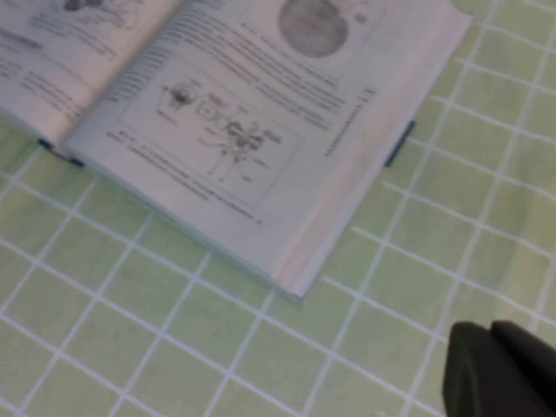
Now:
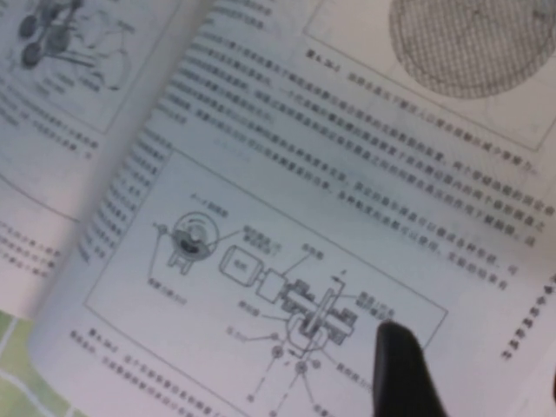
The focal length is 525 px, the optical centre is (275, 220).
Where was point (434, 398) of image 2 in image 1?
on the gripper
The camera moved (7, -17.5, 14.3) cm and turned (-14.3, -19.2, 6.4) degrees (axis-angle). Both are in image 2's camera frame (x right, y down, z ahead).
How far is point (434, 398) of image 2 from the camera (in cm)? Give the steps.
Same point in image 1: it moves with the camera, so can't triangulate
Estimated depth ≈ 8.4 cm
